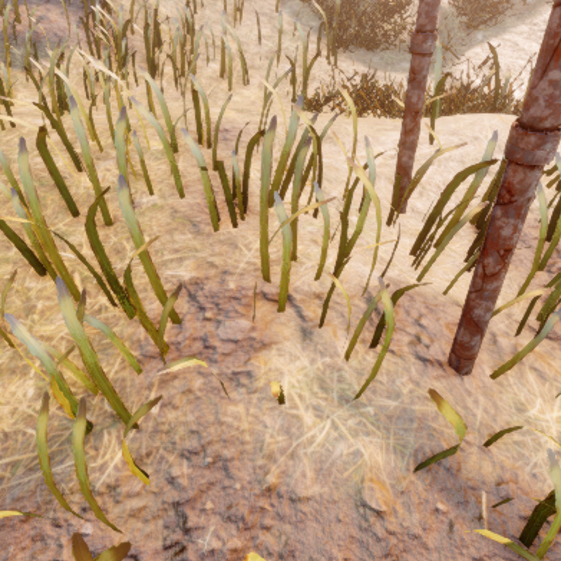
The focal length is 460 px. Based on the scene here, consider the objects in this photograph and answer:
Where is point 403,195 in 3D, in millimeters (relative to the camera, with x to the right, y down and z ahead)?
(1119, -757, 4185)

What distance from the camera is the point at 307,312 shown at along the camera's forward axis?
9.97 feet

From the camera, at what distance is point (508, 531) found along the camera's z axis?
232cm

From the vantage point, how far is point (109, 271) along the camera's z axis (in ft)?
9.27

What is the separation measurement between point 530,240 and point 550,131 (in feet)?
9.53

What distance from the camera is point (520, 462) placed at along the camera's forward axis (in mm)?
2583

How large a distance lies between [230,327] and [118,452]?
95 cm

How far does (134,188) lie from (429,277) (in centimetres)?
280

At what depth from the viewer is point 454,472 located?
2437mm

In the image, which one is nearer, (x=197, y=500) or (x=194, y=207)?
(x=197, y=500)

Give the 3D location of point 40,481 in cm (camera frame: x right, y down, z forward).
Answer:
(-126, 106, 238)

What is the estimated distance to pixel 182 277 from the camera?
3384mm

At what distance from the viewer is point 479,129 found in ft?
18.4

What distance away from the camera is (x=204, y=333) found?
288 cm

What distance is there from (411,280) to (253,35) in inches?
321

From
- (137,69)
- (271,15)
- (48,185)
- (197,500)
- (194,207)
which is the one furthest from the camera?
(271,15)

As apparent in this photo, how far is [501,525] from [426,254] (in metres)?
2.36

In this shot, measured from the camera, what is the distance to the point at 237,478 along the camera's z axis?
7.45 ft

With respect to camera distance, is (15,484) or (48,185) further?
(48,185)

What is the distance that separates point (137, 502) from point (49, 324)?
1556mm

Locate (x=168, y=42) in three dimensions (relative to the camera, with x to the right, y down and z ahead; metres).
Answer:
(-2.23, -4.73, 9.39)

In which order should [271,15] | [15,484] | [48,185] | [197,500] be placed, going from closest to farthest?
[197,500], [15,484], [48,185], [271,15]

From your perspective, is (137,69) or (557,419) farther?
(137,69)
